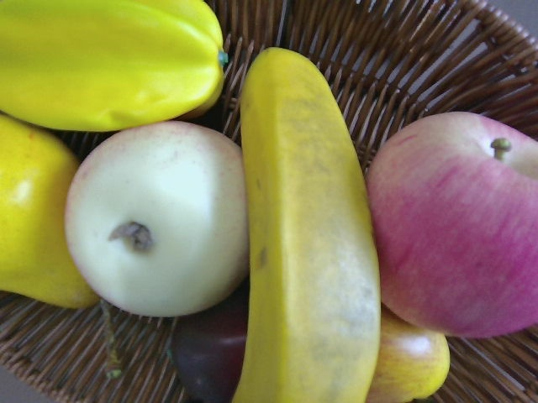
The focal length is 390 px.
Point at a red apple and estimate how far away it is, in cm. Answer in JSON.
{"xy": [454, 227], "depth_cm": 11.5}
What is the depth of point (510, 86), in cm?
15.9
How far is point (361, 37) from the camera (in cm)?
17.3
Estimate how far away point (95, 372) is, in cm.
19.4
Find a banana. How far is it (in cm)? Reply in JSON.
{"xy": [307, 236], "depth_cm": 11.5}
